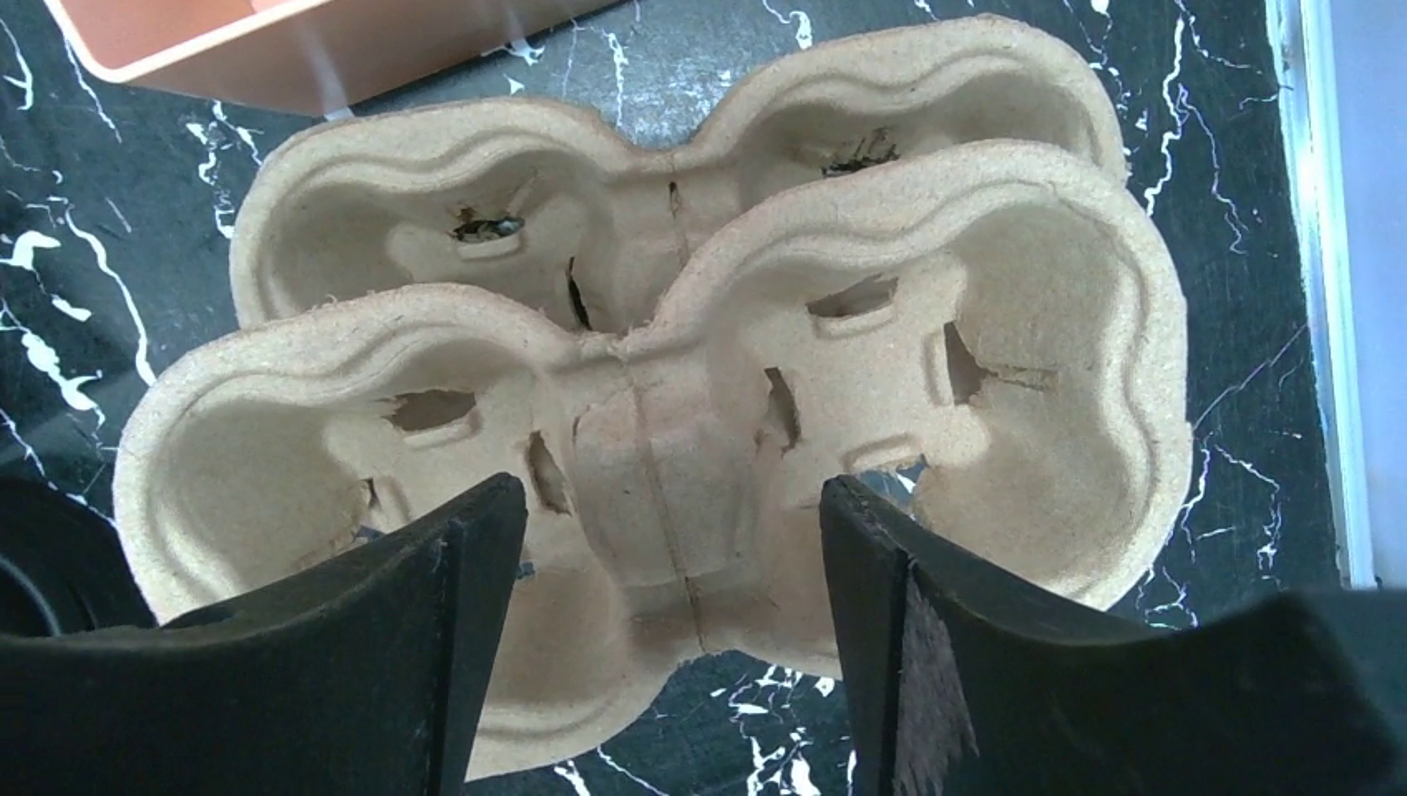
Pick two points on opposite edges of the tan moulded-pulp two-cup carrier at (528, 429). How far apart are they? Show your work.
Real size ~ 20.9 cm
Endpoints: (117, 498), (1183, 321)
Size in pixels = sqrt((1183 - 117)**2 + (498 - 321)**2) = 1081 px
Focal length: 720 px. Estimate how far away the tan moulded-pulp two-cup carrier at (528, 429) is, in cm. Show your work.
Distance = focal length * real size / size in pixels = 720 * 20.9 / 1081 = 13.9 cm
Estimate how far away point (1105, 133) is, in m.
0.166
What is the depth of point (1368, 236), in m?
0.262
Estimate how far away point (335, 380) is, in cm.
13.7
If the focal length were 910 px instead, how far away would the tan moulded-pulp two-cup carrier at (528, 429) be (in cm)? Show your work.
Distance = focal length * real size / size in pixels = 910 * 20.9 / 1081 = 17.6 cm
